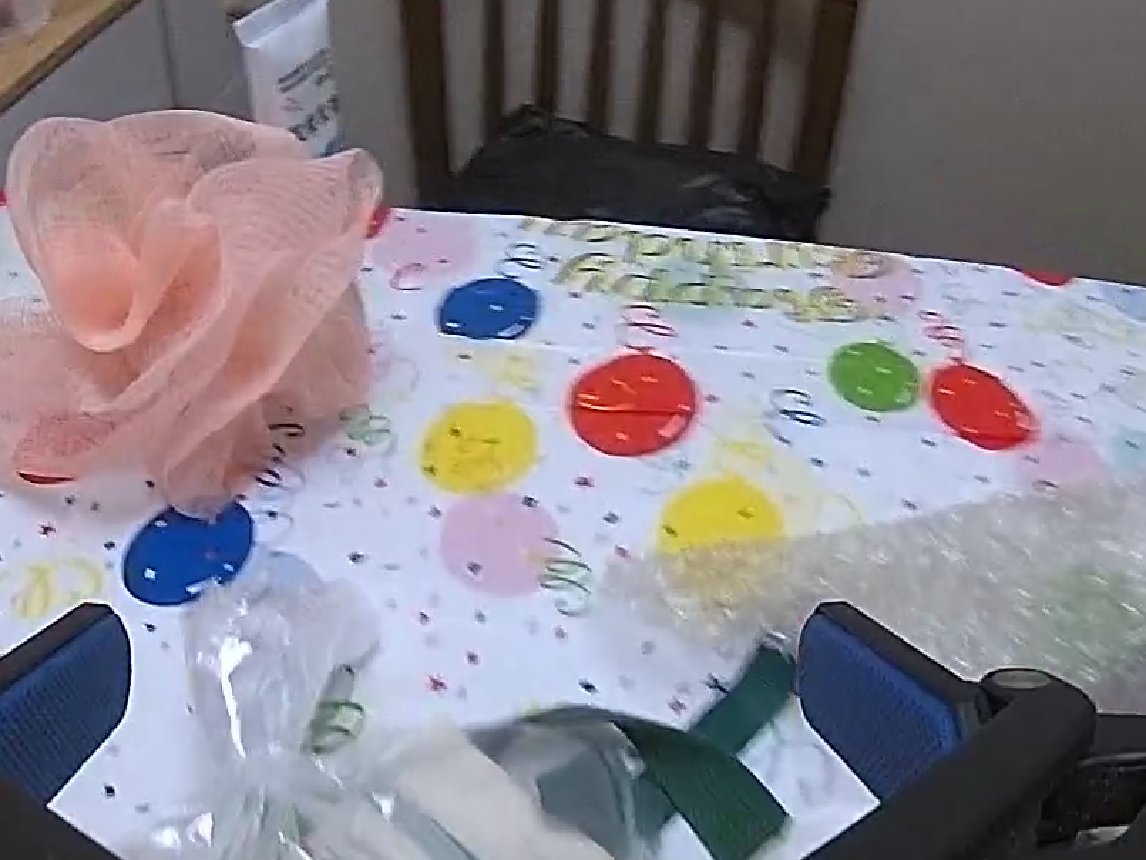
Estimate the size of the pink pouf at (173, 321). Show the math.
True size ≈ 11.9 cm
Opposite edges: (152, 484), (201, 113)
Size in pixels = √((201 - 152)² + (484 - 113)²) = 374 px
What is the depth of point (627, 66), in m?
1.067
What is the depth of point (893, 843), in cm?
6.7
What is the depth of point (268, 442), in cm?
34.1
